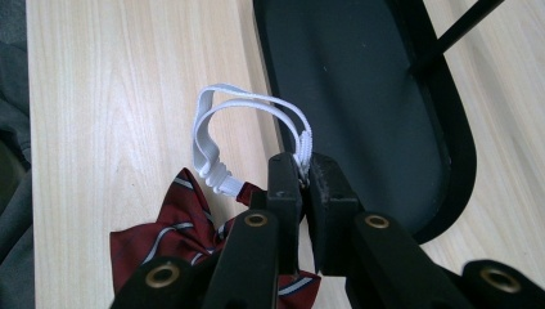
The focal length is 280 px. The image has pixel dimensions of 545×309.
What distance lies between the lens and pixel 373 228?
6.7 centimetres

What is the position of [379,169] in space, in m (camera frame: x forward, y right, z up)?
(0.245, 0.095, -0.013)

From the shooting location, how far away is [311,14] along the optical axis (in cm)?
27.7

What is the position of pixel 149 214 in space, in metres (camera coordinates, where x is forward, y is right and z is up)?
(0.225, -0.099, -0.048)

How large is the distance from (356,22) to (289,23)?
0.07 meters

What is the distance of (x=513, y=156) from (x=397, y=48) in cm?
14.8

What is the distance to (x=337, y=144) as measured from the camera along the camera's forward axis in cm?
24.7

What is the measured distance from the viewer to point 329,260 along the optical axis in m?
0.08

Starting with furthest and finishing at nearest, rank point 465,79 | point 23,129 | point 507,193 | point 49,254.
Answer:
point 23,129 > point 465,79 > point 507,193 > point 49,254

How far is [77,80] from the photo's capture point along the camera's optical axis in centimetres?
24.6

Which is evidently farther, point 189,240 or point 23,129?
point 23,129

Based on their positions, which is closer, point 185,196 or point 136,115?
point 185,196

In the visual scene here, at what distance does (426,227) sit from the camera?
0.759ft

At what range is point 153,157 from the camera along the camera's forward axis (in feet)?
0.77

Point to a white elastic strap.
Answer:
(203,147)

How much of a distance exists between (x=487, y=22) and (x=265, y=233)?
1.185ft

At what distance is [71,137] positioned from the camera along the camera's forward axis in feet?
0.77

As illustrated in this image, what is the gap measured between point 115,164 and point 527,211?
0.36 m
